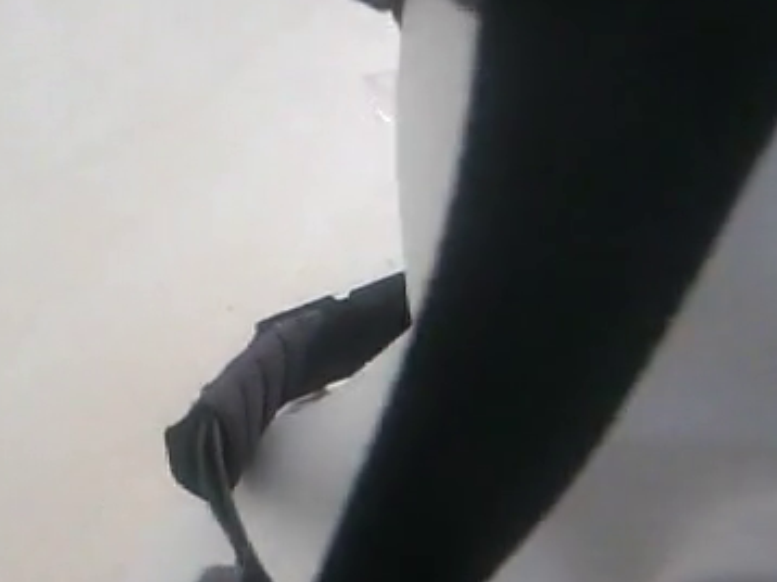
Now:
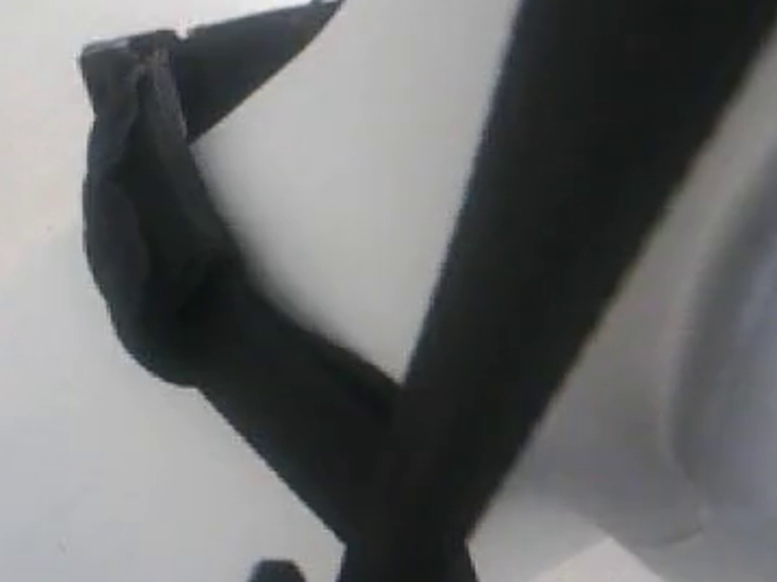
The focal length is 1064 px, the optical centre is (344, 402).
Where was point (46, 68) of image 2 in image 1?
[189, 281]
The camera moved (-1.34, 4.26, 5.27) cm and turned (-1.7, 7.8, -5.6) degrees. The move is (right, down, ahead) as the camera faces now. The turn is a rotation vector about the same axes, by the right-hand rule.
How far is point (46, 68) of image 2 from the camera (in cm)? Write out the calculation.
Match in image 1: (189, 281)
Lens distortion: small
Without the rotation = (189, 281) rotated by (1.7, -7.8, 5.6) degrees = (51, 223)
Parallax in y = 223 − 68 = 155 px
Pixels from centre = 223 − 402 = -179 px
Depth = (focal length × move down − pixels from centre × move ahead) / parallax = (1064 × 4.26 − (-179) × 5.27) / 155 = (4532.64 − (-943.33)) / 155 = 5475.97 / 155 = 35.3 cm
